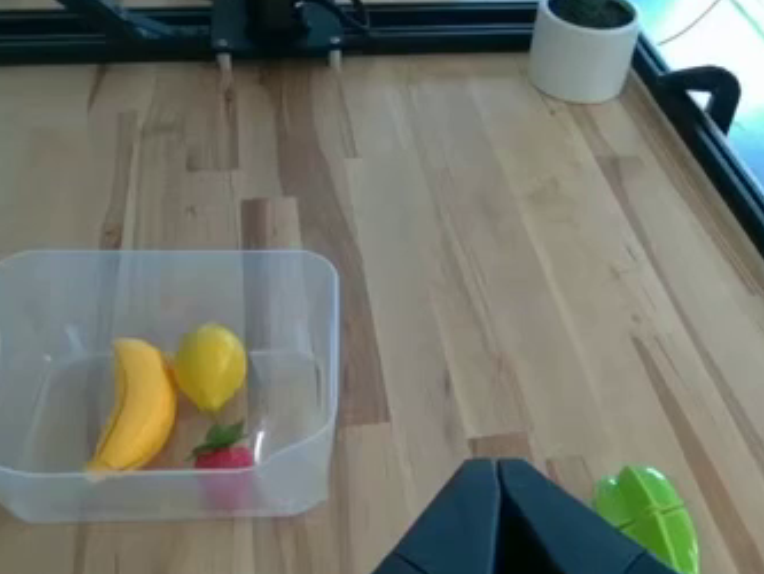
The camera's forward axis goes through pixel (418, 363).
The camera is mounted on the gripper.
Give the 3D coordinates of the banana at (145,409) relative to the camera origin, in inches, with the axis convention x right, y down, z forward. -6.3, 1.0, 16.8
Position of the lemon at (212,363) w.r.t. the fingertips, camera axes x right, y down, z forward, in inches. -5.4, -0.7, 13.1
